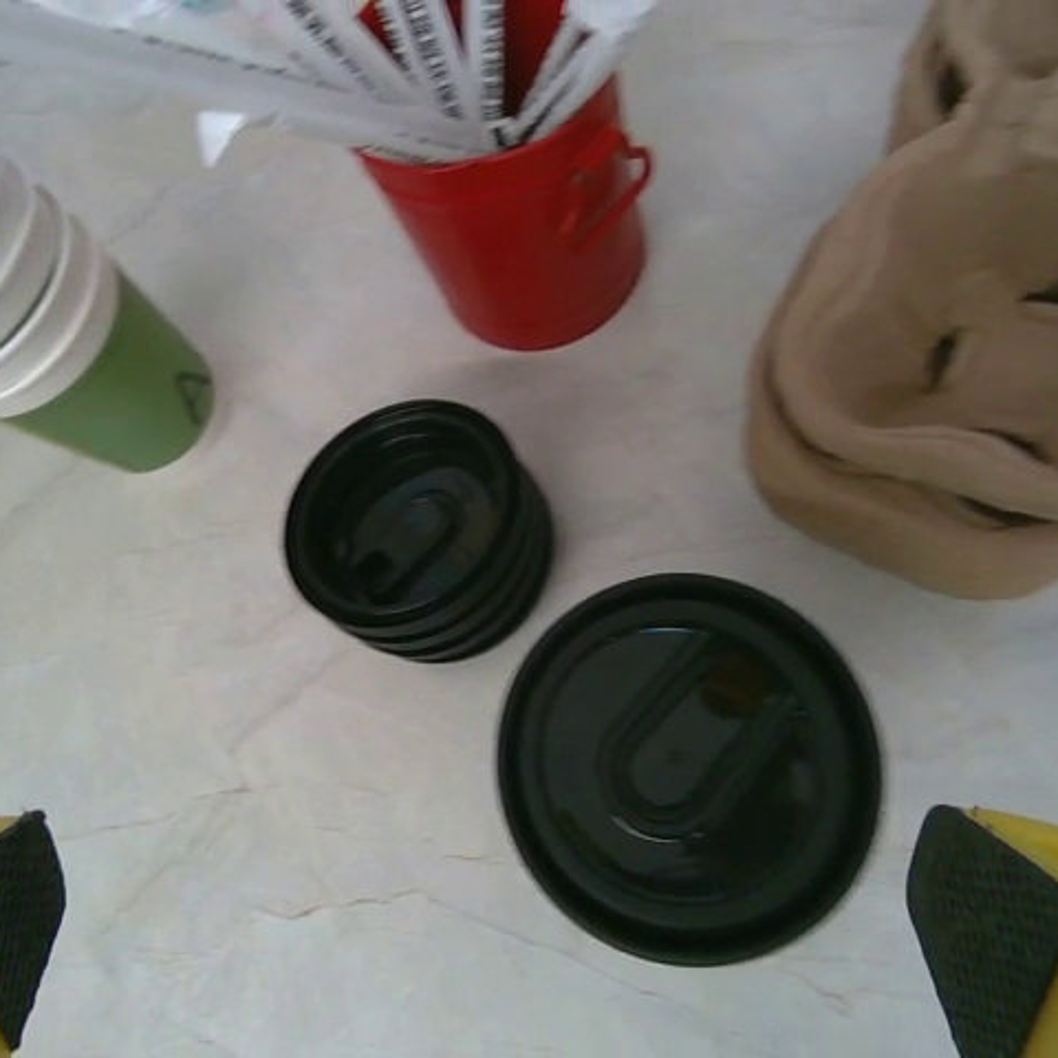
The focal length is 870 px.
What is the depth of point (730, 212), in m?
0.362
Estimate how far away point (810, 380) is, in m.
0.223
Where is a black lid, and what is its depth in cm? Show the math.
Location: (693, 765)
Edge pixels: (689, 576), (689, 964)
Size in the image = 964 - 576 = 388 px
True size: about 8.6 cm
Distance from the camera = focal length * true size / size in the image = 870 * 8.6 / 388 = 19.3 cm
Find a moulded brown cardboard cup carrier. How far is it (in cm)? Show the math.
Location: (973, 408)
Edge pixels: (967, 109), (967, 596)
Size in the image = 596 - 109 = 487 px
True size: about 13.1 cm
Distance from the camera = focal length * true size / size in the image = 870 * 13.1 / 487 = 23.4 cm
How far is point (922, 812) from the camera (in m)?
0.280
